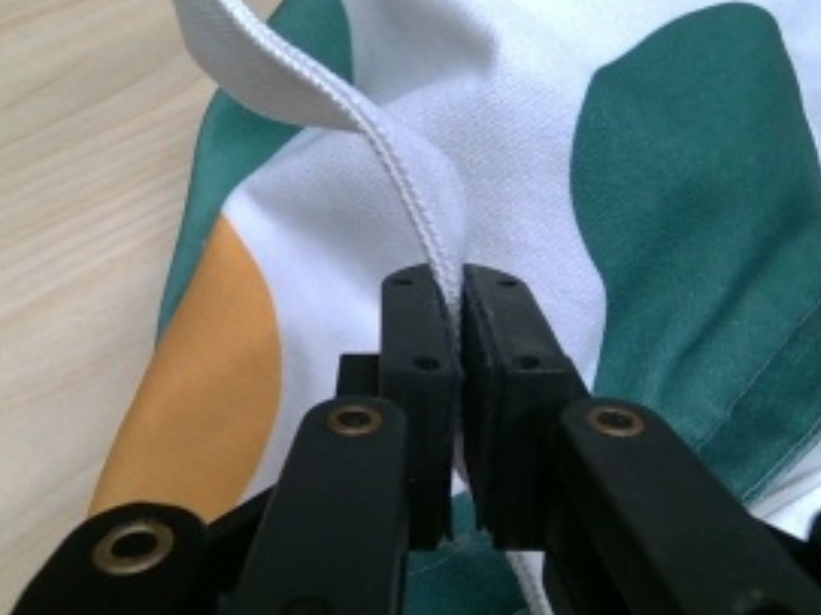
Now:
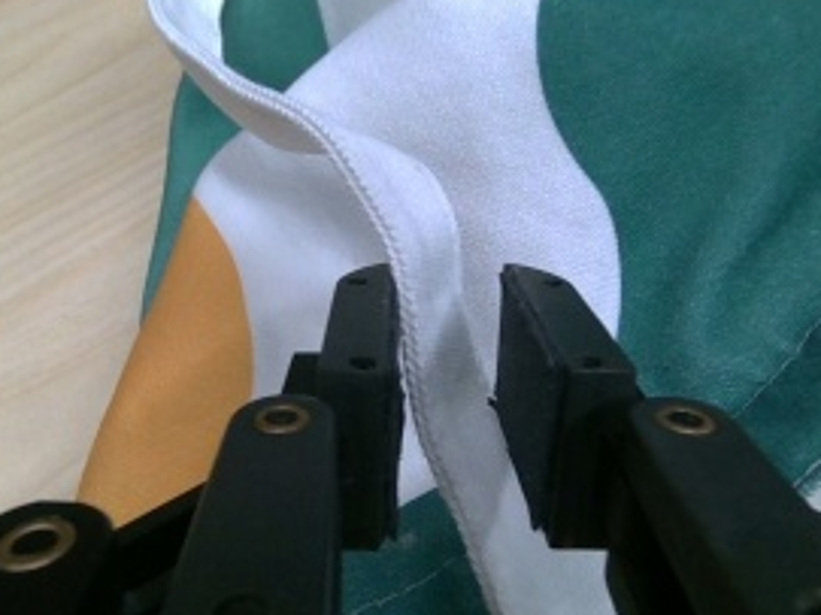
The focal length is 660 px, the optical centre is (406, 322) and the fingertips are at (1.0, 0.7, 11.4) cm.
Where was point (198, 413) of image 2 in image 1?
[221, 420]
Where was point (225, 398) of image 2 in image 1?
[250, 408]
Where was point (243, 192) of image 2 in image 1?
[270, 215]
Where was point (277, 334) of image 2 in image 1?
[304, 352]
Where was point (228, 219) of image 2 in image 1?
[255, 237]
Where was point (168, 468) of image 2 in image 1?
[187, 471]
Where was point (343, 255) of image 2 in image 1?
[361, 282]
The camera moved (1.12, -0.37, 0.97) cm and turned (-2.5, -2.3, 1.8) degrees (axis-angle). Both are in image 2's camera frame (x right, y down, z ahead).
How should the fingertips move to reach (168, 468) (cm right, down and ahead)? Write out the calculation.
Same point in image 1: (187, 471)
Lens distortion: small
Corrected for the turn = (187, 471) rotated by (2.5, 2.3, -1.8) degrees = (222, 446)
Disparity in x = 222 − 168 = 54 px
Pixels from centre = 222 − 406 = -184 px
Depth = (focal length × move right − pixels from centre × move ahead) ÷ disparity = (660 × 1.12 − (-184) × 0.97) ÷ 54 = (739.2 − (-178.48)) ÷ 54 = 917.68 ÷ 54 = 17.0 cm
Right of the camera = (x − centre x) × depth ÷ focal length = (168 − 406) × 17.0 ÷ 660 = -6.1 cm
Down from the camera = (y − centre y) × depth ÷ focal length = (468 − 322) × 17.0 ÷ 660 = 3.8 cm
From the fingertips = (right, down, depth) − fingertips = (-6.1, 3.8, 17.0) − (1.0, 0.7, 11.4) = (-7.1, 3.1, 5.6) cm
Between the fingers? no
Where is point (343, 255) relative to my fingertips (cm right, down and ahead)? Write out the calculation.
Same point in image 1: (361, 282)
Lens distortion: small
Corrected for the turn = (361, 282) rotated by (2.5, 2.3, -1.8) degrees = (386, 254)
Disparity in x = 386 − 343 = 43 px
Pixels from centre = 386 − 406 = -20 px
Depth = (focal length × move right − pixels from centre × move ahead) ÷ disparity = (660 × 1.12 − (-20) × 0.97) ÷ 43 = (739.2 − (-19.4)) ÷ 43 = 758.6 ÷ 43 = 17.6 cm
Right of the camera = (x − centre x) × depth ÷ focal length = (343 − 406) × 17.6 ÷ 660 = -1.7 cm
Down from the camera = (y − centre y) × depth ÷ focal length = (255 − 322) × 17.6 ÷ 660 = -1.8 cm
From the fingertips = (right, down, depth) − fingertips = (-1.7, -1.8, 17.6) − (1.0, 0.7, 11.4) = (-2.7, -2.5, 6.2) cm
Between the fingers? no
